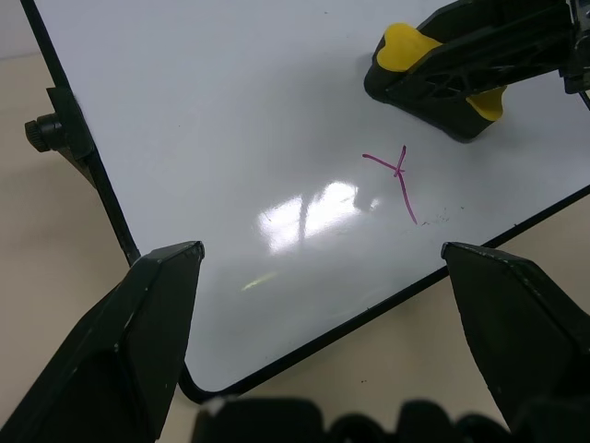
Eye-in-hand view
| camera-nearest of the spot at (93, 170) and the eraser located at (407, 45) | The spot at (93, 170). |
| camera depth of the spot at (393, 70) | 0.170 m. |
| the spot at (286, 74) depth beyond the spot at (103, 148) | 0.036 m. |
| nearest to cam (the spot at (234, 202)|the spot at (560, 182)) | The spot at (234, 202). |
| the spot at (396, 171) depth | 0.175 m. |
